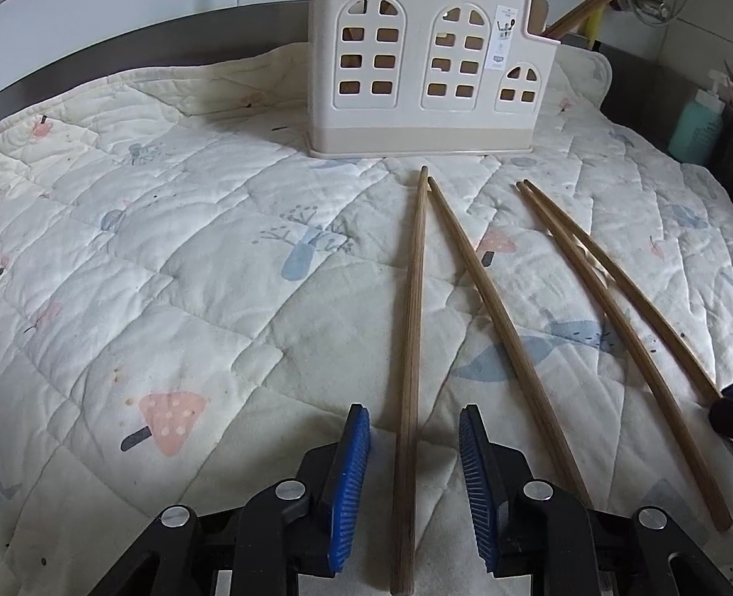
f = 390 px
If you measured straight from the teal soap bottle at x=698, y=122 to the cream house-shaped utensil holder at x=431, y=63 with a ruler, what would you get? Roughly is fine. 44 centimetres.
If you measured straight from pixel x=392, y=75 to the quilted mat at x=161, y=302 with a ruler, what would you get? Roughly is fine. 20 centimetres.
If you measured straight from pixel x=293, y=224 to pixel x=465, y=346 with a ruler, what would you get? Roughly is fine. 11 centimetres.
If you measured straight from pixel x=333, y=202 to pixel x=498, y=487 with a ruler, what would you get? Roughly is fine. 19 centimetres.
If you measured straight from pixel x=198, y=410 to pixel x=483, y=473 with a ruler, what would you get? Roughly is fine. 10 centimetres.
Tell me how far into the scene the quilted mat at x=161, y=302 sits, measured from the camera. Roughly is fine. 16 centimetres.
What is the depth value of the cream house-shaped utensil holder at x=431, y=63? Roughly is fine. 23 centimetres.
